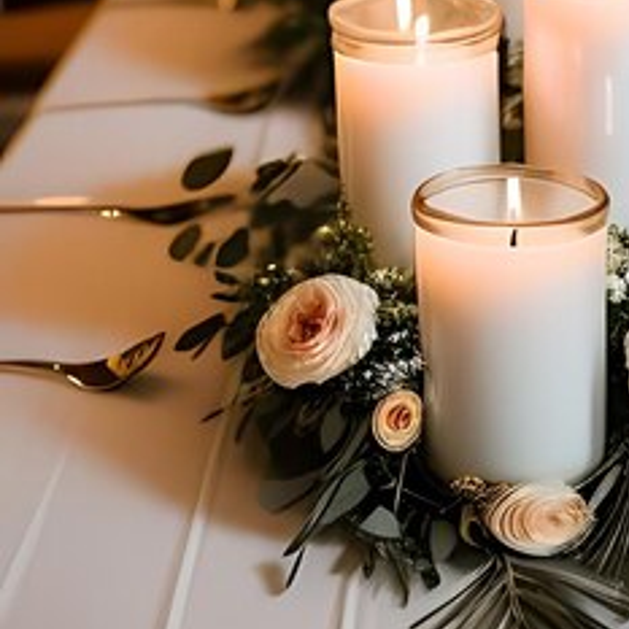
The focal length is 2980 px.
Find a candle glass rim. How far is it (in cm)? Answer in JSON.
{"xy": [508, 220], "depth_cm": 157.8}
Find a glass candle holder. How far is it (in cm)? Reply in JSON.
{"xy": [511, 322], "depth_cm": 152.6}
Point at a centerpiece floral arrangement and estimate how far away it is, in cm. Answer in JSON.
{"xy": [508, 535], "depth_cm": 151.2}
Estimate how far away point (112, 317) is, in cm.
188.0
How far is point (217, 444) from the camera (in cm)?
168.8
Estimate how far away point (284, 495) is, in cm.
160.6
